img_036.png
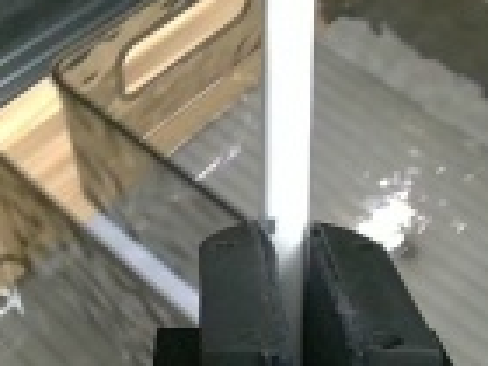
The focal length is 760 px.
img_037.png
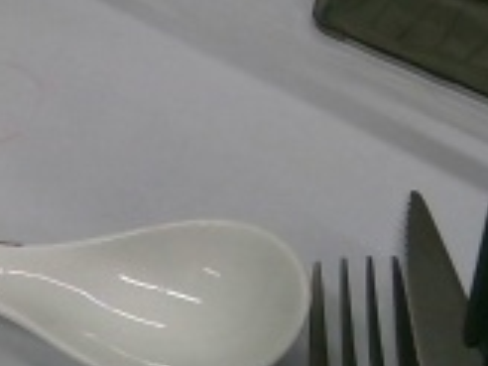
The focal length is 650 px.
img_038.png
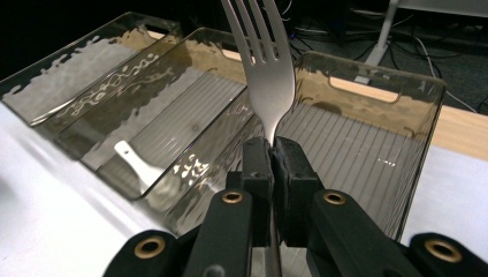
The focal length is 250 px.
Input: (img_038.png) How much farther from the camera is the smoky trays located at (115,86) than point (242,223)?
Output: 0.291 m
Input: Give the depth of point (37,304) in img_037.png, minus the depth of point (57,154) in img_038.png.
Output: -0.222 m
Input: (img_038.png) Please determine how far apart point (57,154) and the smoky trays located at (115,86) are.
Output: 0.135 m
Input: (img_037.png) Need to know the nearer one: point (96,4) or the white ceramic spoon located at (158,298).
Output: the white ceramic spoon located at (158,298)
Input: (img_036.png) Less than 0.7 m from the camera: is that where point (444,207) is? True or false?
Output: true
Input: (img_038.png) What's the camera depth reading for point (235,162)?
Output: 0.264 m
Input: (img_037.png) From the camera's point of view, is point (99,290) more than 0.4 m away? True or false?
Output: false
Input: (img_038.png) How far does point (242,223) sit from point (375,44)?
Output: 1.662 m
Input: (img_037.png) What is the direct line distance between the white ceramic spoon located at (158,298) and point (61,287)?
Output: 0.024 m
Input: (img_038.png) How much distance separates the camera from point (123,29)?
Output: 0.489 m
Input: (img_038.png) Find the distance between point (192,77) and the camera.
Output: 0.433 m
